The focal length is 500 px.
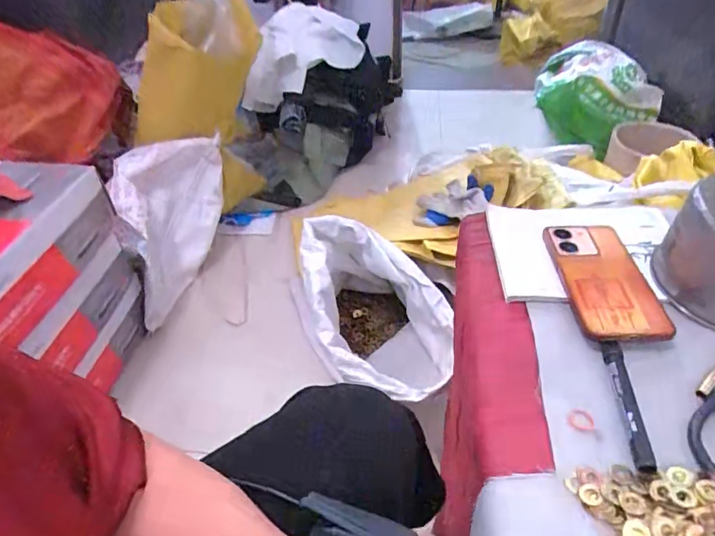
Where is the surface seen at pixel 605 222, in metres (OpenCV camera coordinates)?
(0.275, -0.051, 0.544)

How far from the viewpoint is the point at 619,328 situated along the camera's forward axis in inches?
16.63

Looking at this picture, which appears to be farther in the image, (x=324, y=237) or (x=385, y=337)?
(x=385, y=337)

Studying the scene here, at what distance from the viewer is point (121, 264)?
891 mm

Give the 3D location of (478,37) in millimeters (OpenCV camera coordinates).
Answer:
(392, -749, 1600)

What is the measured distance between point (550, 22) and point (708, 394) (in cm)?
152.6

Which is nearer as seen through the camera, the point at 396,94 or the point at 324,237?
the point at 324,237

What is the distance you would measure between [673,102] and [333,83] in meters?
0.912

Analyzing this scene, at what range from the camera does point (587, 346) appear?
16.77 inches

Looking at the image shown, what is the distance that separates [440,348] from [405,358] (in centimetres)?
20.2

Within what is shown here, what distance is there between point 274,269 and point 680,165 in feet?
2.551

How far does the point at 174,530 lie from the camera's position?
0.941ft

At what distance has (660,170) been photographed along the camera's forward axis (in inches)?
31.34

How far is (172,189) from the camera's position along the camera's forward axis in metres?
0.990

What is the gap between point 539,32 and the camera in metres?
1.623

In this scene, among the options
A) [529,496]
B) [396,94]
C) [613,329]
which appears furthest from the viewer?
[396,94]

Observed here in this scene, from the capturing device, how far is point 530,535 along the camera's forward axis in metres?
0.336

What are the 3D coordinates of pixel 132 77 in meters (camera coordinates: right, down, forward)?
(-0.487, -0.413, 1.089)

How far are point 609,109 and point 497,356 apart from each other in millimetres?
1126

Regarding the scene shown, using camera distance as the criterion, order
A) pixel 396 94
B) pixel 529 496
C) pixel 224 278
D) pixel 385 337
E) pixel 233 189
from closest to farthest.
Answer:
1. pixel 529 496
2. pixel 385 337
3. pixel 224 278
4. pixel 233 189
5. pixel 396 94

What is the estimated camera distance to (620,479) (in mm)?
349

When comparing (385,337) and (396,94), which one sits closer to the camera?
(385,337)

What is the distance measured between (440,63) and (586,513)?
156.1 cm
